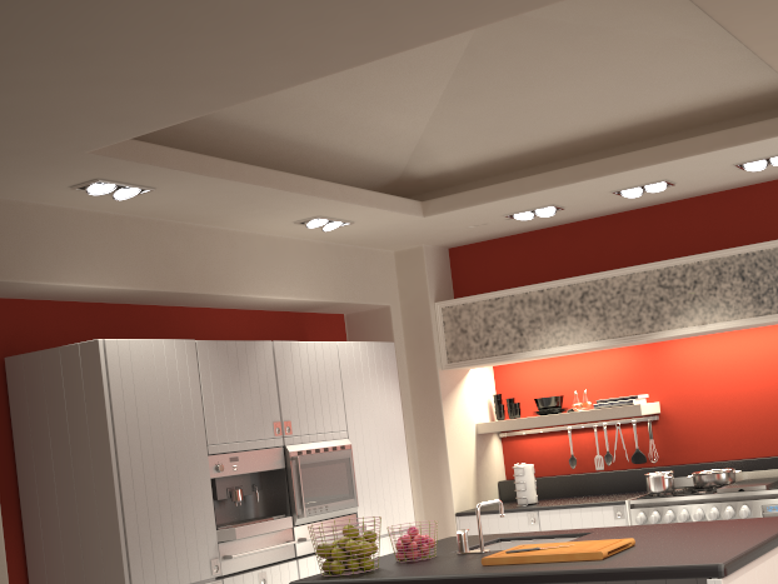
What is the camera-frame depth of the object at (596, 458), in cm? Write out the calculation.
Edges: (594, 425), (594, 469)
Physical span parallel to the image plane ≈ 33.8 cm
Apparent span = 469 - 425 = 44 px
Focal length ≈ 1110 px
Depth = focal length × physical span / apparent span = 1110 × 33.8 / 44 = 852.7 cm
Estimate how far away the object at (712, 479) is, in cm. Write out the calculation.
Edges: (692, 479), (740, 473)
Physical span parallel to the image plane ≈ 34.0 cm
Apparent span = √((740 - 692)² + (479 - 473)²) = 48 px
Depth = focal length × physical span / apparent span = 1110 × 34.0 / 48 = 786.2 cm
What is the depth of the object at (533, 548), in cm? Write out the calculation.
Edges: (504, 551), (562, 544)
Physical span parallel to the image plane ≈ 25.4 cm
Apparent span = √((562 - 504)² + (551 - 544)²) = 58 px
Depth = focal length × physical span / apparent span = 1110 × 25.4 / 58 = 486.1 cm
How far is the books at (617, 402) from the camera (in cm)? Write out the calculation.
Edges: (594, 403), (648, 399)
Physical span parallel to the image plane ≈ 39.4 cm
Apparent span = √((648 - 594)² + (403 - 399)²) = 54 px
Depth = focal length × physical span / apparent span = 1110 × 39.4 / 54 = 809.9 cm
